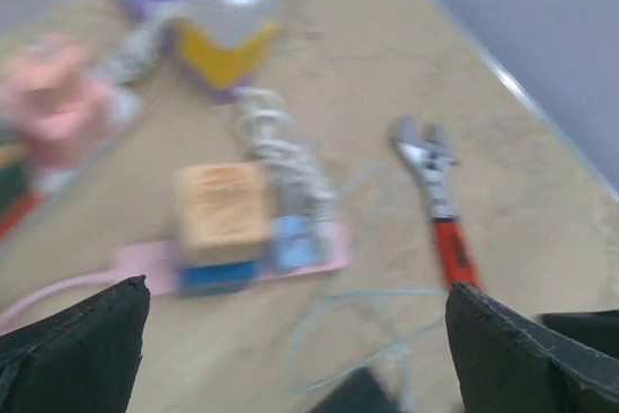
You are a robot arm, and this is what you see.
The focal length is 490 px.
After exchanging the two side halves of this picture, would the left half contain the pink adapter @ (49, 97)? no
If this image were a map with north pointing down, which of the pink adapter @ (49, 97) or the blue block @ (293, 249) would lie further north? the blue block
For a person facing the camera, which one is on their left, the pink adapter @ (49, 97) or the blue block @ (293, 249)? the blue block
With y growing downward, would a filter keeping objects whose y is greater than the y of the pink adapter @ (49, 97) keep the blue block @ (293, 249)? yes
